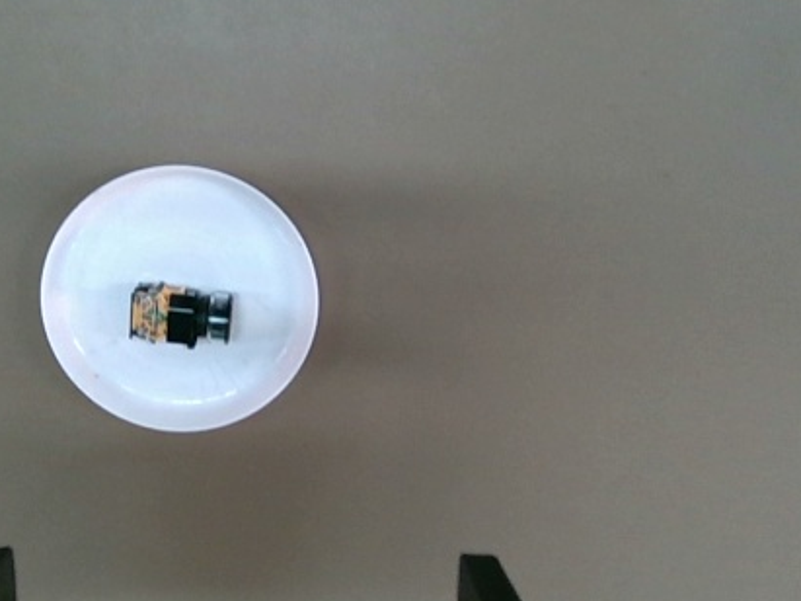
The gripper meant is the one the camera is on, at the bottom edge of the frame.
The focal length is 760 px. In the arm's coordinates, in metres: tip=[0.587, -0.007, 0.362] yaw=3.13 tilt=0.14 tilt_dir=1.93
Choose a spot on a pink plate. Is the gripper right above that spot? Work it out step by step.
Pink plate: pixel (250, 246)
Going straight down, the gripper lands at: (244, 256)
Offset right in the image ≈ 0.004 m
Offset up in the image ≈ 0.007 m
Image right, in the arm's axes = (cos(yaw), sin(yaw)) = (cos(3.13), sin(3.13)) = (-1.000, 0.012)
Image up, in the arm's axes = (-sin(yaw), cos(yaw)) = (-0.012, -1.000)
Move = offset right × image right + offset up × image up = 0.004 × (-1.000, 0.012) + 0.007 × (-0.012, -1.000) = (-0.004, -0.007) m
Goal = tip + move = (0.587, -0.007) + (-0.004, -0.007) = (0.583, -0.014) m
Distance to move = √((-0.004)² + (-0.007)²) = 0.008 m
Lined up (within 0.02 m)? 0.008 < 0.02, so yes
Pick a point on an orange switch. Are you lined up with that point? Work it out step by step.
Orange switch: pixel (176, 315)
Going straight down, the gripper lands at: (244, 256)
Offset right in the image ≈ -0.045 m
Offset up in the image ≈ -0.033 m
Image right, in the arm's axes = (cos(yaw), sin(yaw)) = (cos(3.13), sin(3.13)) = (-1.000, 0.012)
Image up, in the arm's axes = (-sin(yaw), cos(yaw)) = (-0.012, -1.000)
Move = offset right × image right + offset up × image up = -0.045 × (-1.000, 0.012) + (-0.033) × (-0.012, -1.000) = (0.045, 0.032) m
Goal = tip + move = (0.587, -0.007) + (0.045, 0.032) = (0.632, 0.025) m
Distance to move = √(0.045² + 0.032²) = 0.055 m
Lined up (within 0.02 m)? 0.055 ≥ 0.02, so no
